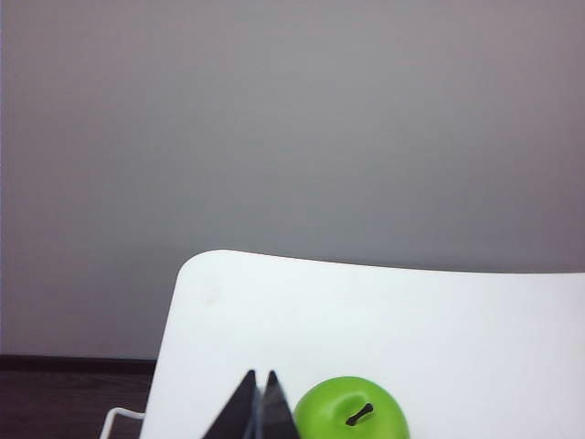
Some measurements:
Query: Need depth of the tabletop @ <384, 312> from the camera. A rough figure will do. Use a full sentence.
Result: The tabletop @ <384, 312> sits 0.44 m from the camera.
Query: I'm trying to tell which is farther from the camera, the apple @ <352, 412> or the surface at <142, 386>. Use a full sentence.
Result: Of the apple @ <352, 412> and the surface at <142, 386>, the more remote from the camera is the surface at <142, 386>.
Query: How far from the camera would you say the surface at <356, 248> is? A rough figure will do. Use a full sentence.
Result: Along the camera's viewing axis, the surface at <356, 248> is 0.92 m out.
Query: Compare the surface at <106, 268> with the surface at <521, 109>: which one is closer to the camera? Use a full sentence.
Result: Of the surface at <106, 268> and the surface at <521, 109>, nearest the camera position is the surface at <521, 109>.
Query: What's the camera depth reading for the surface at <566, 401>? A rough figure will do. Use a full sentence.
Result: The camera is separated from the surface at <566, 401> by 0.37 m.
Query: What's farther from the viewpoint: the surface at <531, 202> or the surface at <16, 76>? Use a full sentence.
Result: Measured from the camera, the farther of the surface at <531, 202> and the surface at <16, 76> is the surface at <531, 202>.
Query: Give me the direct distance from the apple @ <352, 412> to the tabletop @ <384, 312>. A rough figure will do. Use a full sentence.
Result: The apple @ <352, 412> and the tabletop @ <384, 312> are 0.18 m apart.
